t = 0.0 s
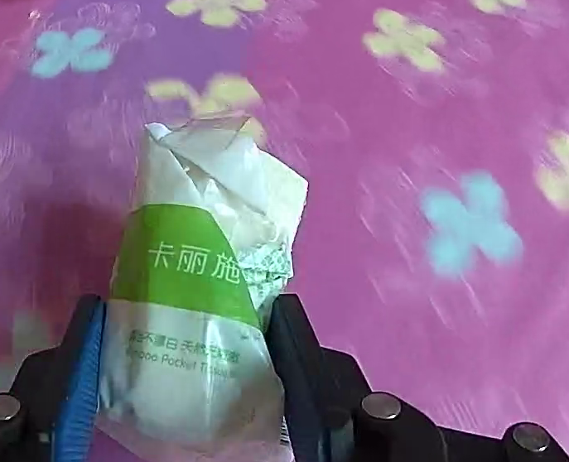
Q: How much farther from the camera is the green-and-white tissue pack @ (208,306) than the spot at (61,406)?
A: 2.8 cm
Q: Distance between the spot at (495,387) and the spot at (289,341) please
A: 8.3 cm
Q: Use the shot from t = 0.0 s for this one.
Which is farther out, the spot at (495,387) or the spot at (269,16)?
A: the spot at (269,16)
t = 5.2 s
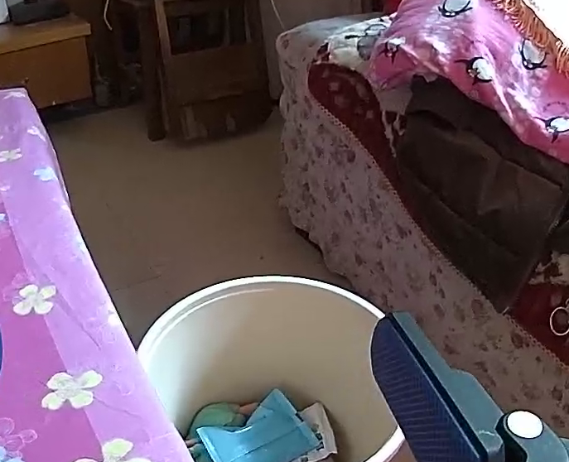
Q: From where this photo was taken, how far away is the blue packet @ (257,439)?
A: 56.9 cm
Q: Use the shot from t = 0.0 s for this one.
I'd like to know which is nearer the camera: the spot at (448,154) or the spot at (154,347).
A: the spot at (154,347)
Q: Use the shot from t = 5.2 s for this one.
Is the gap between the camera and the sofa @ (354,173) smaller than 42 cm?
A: no
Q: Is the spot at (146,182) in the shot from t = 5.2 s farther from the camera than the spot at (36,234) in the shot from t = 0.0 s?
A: yes
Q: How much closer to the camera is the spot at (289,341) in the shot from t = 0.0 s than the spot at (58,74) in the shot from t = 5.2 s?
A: 138.5 cm
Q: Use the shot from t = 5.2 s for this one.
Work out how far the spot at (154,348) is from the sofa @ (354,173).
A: 54.6 cm
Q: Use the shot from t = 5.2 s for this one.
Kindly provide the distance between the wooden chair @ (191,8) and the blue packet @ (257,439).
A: 134.5 cm
